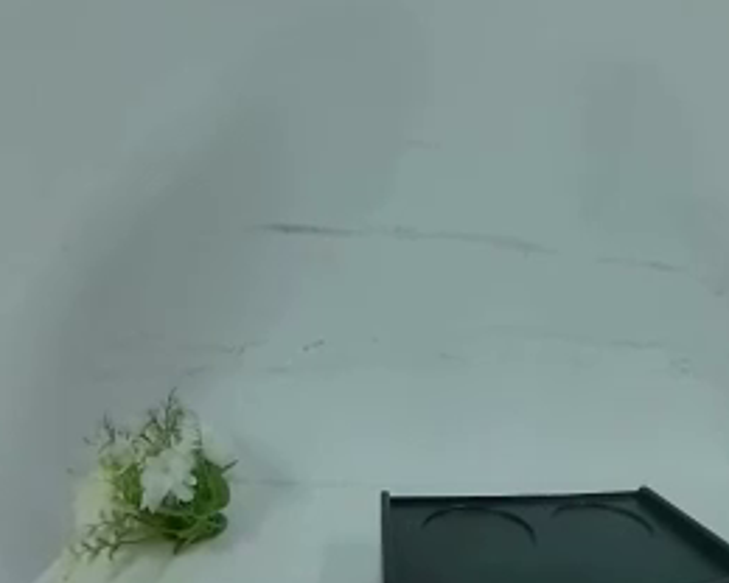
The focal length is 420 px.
**Question:** Tell me the distance between the camera and point (461, 130). (in mm)
**Answer:** 494 mm

**Question:** Tell me the distance between point (461, 130) and the box at (548, 545). (in mm)
**Answer:** 446 mm

**Question:** how far away is the box at (548, 545) from the camera in this shot
(in mm)
**Answer:** 230 mm

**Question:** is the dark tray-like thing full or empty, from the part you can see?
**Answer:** the part in view looks empty.

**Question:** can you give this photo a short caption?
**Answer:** white flowers beside a dark tray

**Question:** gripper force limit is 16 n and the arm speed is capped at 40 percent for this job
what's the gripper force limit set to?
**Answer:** 16 n

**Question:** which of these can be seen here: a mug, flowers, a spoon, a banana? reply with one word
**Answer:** flowers

